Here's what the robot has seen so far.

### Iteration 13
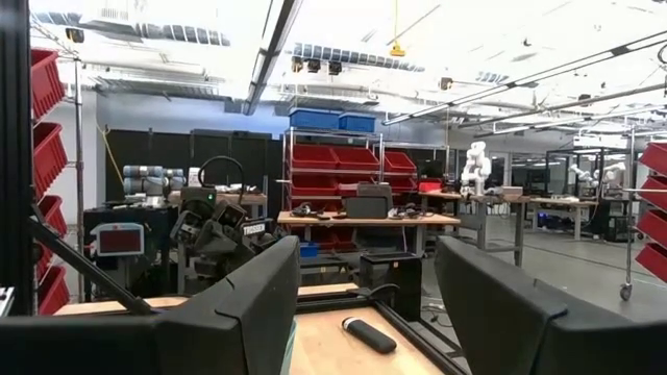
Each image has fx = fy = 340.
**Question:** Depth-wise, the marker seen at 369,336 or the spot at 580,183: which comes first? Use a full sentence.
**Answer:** Checking the marker seen at 369,336 against the spot at 580,183, the one with less depth is the marker seen at 369,336.

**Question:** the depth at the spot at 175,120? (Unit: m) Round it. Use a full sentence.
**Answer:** The range from the camera to the spot at 175,120 is 5.1 metres.


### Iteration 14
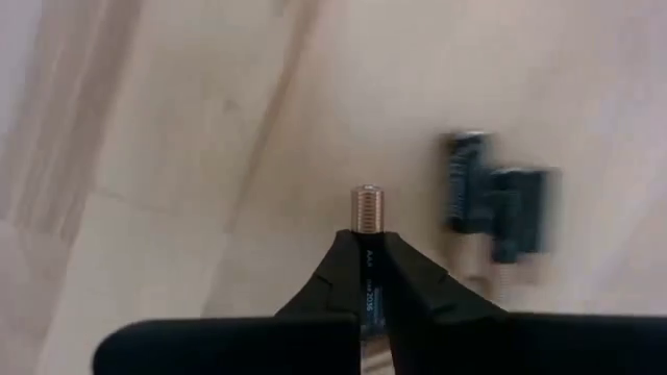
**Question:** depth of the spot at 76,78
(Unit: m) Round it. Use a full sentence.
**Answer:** The distance from the camera to the spot at 76,78 is 0.1 metres.

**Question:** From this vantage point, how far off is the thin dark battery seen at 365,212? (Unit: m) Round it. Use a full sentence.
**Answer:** The thin dark battery seen at 365,212 has a depth from the camera of 0.1 metres.

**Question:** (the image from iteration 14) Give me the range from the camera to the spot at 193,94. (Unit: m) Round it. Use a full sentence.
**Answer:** The range from the camera to the spot at 193,94 is 0.1 metres.

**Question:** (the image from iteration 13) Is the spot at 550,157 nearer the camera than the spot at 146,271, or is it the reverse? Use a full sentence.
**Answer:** Comparing the spot at 550,157 and the spot at 146,271, the smaller distance from the camera belongs to the spot at 146,271.


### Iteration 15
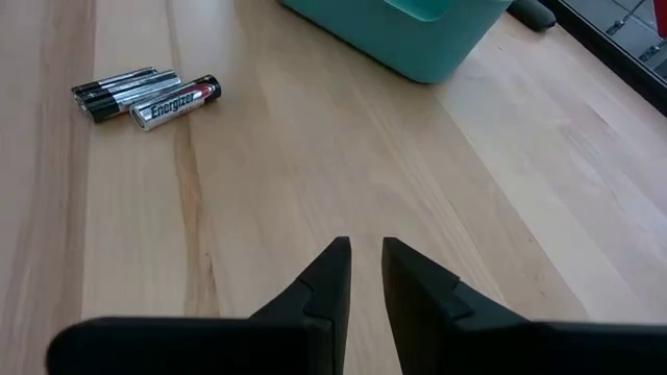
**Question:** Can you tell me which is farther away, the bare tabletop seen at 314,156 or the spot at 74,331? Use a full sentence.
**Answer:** For the bare tabletop seen at 314,156 versus the spot at 74,331, the deeper object is the bare tabletop seen at 314,156.


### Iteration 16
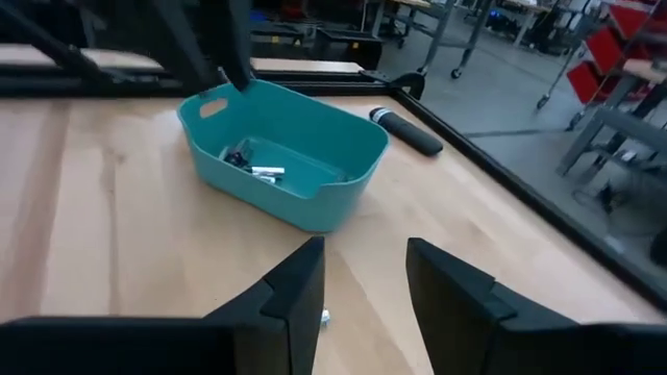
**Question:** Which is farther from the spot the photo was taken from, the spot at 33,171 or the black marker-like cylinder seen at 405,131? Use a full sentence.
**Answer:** Between the spot at 33,171 and the black marker-like cylinder seen at 405,131, the greater distance from the camera belongs to the black marker-like cylinder seen at 405,131.

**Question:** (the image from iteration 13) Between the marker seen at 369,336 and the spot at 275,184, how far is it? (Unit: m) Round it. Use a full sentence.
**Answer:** A string stretched from the spot at 275,184 to the marker seen at 369,336 would measure 3.7 metres.

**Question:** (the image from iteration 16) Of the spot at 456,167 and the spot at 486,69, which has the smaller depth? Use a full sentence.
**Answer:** Of the two, the spot at 456,167 and the spot at 486,69, the one nearest the camera is the spot at 456,167.


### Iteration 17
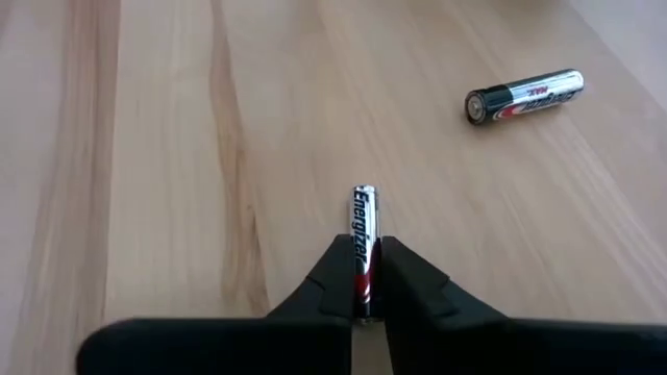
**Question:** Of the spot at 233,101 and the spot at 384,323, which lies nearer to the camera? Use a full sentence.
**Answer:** Between the spot at 233,101 and the spot at 384,323, the one that comes first in depth is the spot at 384,323.

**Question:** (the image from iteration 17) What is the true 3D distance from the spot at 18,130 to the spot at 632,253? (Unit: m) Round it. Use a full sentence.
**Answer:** A straight line from the spot at 18,130 to the spot at 632,253 would be 0.2 metres long.

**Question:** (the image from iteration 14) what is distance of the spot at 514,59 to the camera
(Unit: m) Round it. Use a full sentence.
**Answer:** The spot at 514,59 is at a depth of 0.1 metres.

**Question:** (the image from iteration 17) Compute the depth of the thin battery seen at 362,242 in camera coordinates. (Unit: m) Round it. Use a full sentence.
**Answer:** The distance between the lens and the thin battery seen at 362,242 is 0.1 metres.

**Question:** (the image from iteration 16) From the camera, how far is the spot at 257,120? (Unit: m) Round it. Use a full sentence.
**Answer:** Looking through the camera, the spot at 257,120 is about 0.4 metres away.

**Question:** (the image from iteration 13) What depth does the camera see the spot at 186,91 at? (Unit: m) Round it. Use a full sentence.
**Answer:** The distance from the camera to the spot at 186,91 comes out to 5.0 metres.

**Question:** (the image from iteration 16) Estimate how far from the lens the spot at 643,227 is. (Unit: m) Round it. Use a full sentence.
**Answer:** Along the camera's viewing axis, the spot at 643,227 is 2.2 metres out.

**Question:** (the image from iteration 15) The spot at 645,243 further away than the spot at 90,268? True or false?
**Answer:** True

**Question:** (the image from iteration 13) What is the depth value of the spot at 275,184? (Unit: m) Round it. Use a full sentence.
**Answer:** Seen from the camera, the spot at 275,184 lies at a depth of 4.3 metres.

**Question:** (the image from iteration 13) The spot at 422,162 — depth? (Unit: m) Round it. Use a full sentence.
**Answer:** Measured from the camera, the spot at 422,162 is 5.0 metres away.

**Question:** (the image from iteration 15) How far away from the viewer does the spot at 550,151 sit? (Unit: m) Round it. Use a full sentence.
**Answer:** The spot at 550,151 is at a depth of 0.3 metres.

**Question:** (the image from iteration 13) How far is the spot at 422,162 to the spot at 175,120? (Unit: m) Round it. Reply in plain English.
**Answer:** Straight-line distance, the spot at 422,162 to the spot at 175,120: 3.8 metres.

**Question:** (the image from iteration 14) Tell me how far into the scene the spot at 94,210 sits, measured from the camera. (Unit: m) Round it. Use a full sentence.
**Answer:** The z-distance from the camera to the spot at 94,210 is 0.1 metres.

